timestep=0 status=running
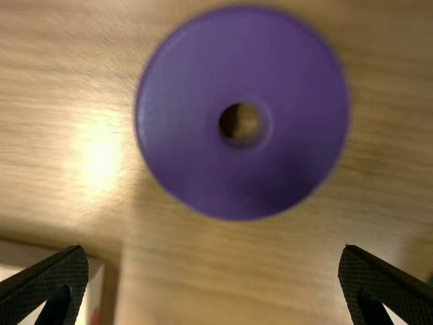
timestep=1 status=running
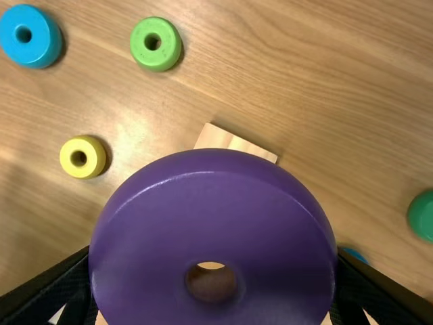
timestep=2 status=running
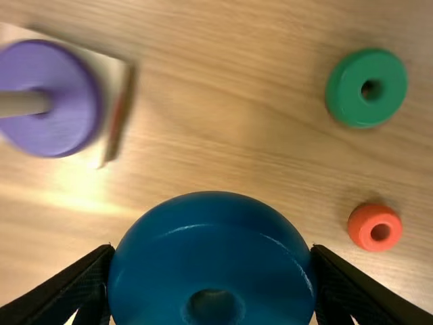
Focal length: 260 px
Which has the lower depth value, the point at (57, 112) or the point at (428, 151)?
The point at (57, 112).
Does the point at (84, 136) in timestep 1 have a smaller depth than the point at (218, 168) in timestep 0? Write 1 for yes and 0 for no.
0
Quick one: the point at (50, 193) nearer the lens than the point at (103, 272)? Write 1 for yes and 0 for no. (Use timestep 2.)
0
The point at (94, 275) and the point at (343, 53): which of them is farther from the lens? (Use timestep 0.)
The point at (94, 275).
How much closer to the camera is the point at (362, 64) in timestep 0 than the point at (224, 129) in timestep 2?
11.7 centimeters.
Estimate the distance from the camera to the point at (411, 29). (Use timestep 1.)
Approximately 26.5 centimeters.
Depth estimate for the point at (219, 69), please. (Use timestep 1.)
Approximately 28.2 centimeters.
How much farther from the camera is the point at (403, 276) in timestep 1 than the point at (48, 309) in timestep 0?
21.8 centimeters.
